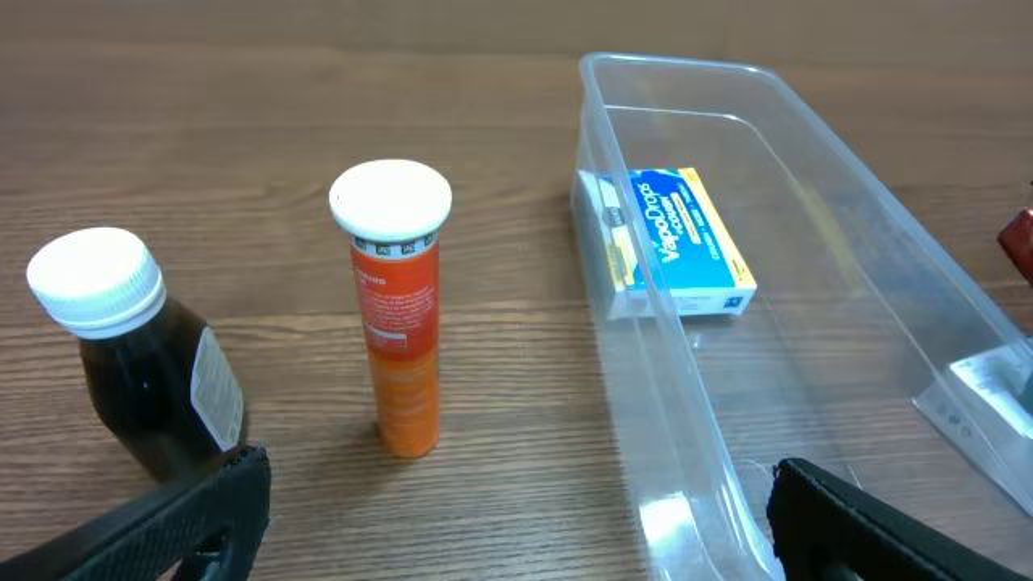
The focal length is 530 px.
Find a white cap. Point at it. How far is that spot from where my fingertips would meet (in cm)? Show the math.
Where the fingertips would meet: pixel (512, 477), depth ≈ 9.5 cm
White cap: pixel (91, 273), depth ≈ 14.9 cm
Forward = object depth - fingertip depth = 14.9 - 9.5 = 5.4 cm
Right of the fingertips ≈ -12.2 cm
Down from the fingertips ≈ -3.9 cm
Distance = √(forward² + right² + down²) = √(5.4² + (-12.2)² + (-3.9)²) = 13.9 cm
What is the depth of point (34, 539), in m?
0.199
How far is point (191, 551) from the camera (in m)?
0.074
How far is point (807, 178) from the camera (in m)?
0.319
